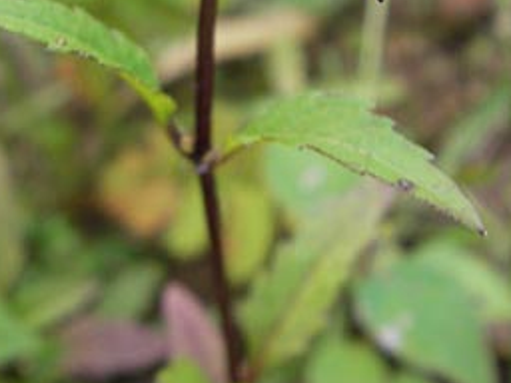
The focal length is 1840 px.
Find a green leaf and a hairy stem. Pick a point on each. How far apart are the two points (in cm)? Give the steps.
Green leaf: pixel (358, 146), depth ≈ 20.8 cm
Hairy stem: pixel (204, 72), depth ≈ 21.8 cm
Gap across the image ≈ 1.9 cm
Depth gap = 21.8 - 20.8 = 1.0 cm
Distance = √(gap across the image² + depth gap²) = √(1.9² + 1.0²) = 2.1 cm
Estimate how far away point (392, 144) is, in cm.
20.7
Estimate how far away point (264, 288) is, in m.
0.26
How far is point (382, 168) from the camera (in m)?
0.20
